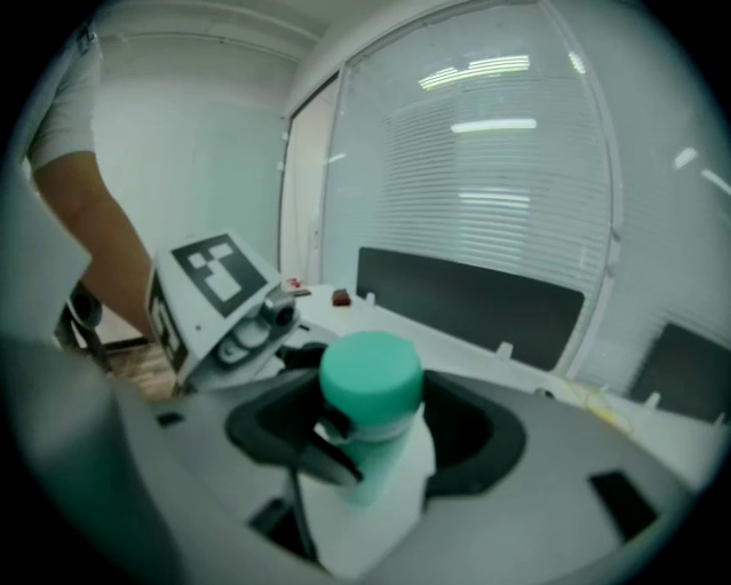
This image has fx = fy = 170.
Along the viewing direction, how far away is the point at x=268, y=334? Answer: Approx. 11.5 centimetres
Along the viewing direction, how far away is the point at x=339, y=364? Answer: Approx. 8.3 centimetres
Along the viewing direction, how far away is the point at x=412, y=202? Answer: Approx. 57.8 centimetres
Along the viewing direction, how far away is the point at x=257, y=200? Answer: Approx. 142.8 centimetres
